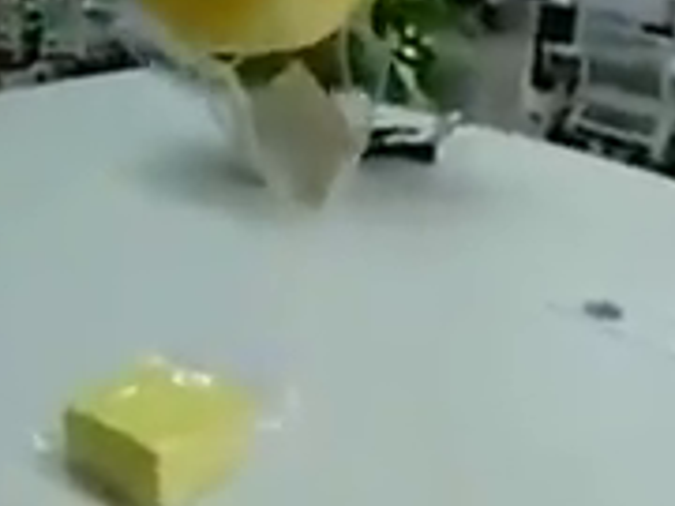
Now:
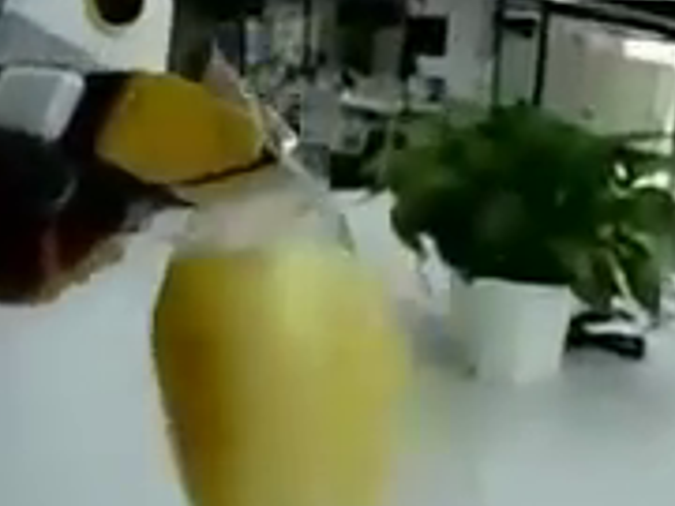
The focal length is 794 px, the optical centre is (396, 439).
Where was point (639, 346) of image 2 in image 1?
[430, 153]
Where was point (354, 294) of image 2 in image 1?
out of view
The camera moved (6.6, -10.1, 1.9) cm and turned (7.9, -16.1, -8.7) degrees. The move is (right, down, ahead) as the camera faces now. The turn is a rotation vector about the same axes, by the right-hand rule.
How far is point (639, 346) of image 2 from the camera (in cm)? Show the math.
Match in image 1: (430, 153)
Lens distortion: too large to triangulate
Depth by eye ≈ 102.6 cm
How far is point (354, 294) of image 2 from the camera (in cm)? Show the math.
Match in image 1: out of view, so can't triangulate
Depth by eye ≈ 17.7 cm
